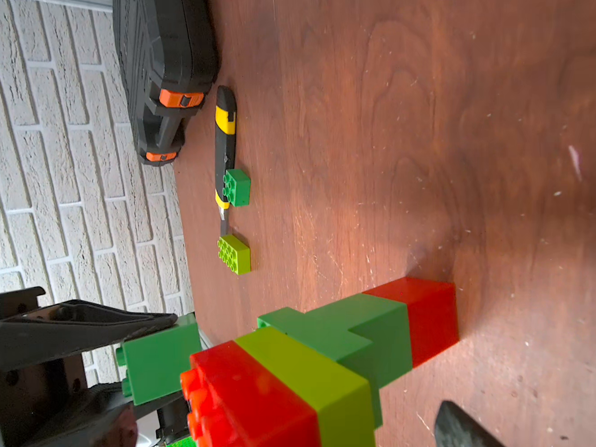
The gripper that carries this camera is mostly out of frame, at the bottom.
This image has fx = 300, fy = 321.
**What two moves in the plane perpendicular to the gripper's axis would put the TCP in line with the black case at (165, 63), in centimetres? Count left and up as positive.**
[13.8, 10.9]

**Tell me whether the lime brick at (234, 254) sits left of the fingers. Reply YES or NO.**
YES

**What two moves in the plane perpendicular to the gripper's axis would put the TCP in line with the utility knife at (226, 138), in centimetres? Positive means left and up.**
[7.4, 3.7]

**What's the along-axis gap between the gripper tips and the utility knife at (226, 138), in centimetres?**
30.9

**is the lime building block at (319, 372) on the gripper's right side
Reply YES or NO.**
YES

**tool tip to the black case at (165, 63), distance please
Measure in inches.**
14.4

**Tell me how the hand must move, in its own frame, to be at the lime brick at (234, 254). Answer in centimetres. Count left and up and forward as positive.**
[7.1, -9.2, 28.1]

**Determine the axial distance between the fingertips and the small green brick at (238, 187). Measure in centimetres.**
27.4

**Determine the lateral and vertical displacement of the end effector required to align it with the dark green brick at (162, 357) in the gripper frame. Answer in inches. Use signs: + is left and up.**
[2.5, -0.9]

